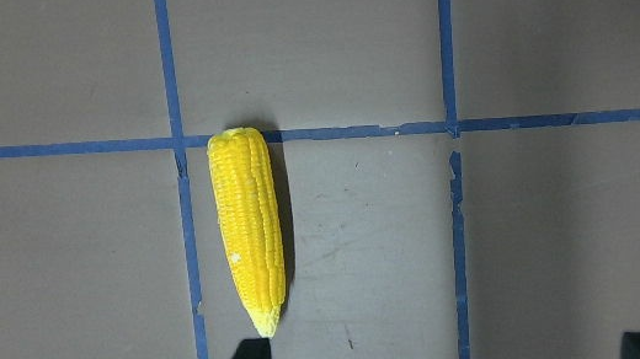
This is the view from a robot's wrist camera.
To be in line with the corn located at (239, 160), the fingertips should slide 14.4 centimeters to the left.
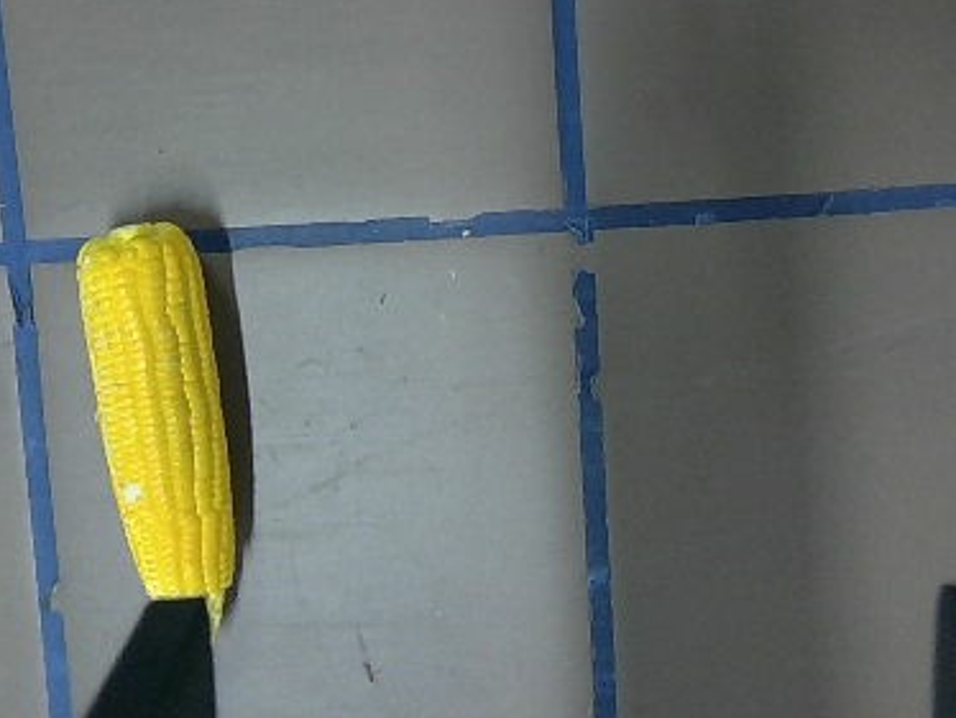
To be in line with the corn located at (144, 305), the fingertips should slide 14.5 centimeters to the left.
